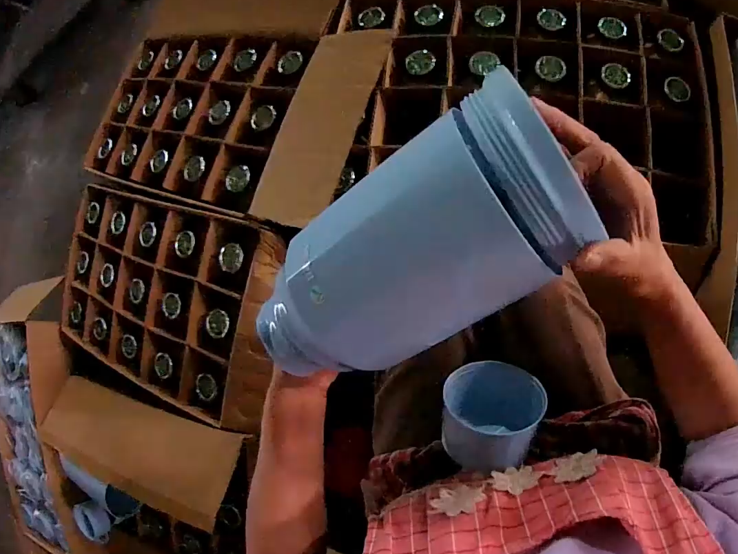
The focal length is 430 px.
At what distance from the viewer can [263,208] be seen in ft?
2.301

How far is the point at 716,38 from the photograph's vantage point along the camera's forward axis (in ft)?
1.548

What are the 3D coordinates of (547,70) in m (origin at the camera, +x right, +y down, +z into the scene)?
(0.278, -0.346, 0.601)

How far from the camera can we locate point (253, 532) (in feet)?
1.110

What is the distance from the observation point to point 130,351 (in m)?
0.796

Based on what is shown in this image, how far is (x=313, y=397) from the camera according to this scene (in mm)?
375

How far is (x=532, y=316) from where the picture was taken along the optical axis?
1.269 ft

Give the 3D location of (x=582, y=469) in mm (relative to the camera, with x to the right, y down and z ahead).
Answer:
(154, 143, 264)

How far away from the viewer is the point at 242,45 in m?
0.775

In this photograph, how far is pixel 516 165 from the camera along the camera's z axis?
20.9 centimetres

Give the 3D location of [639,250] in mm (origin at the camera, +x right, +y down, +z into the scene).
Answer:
(161, -18, 220)

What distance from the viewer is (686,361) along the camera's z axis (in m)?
0.266
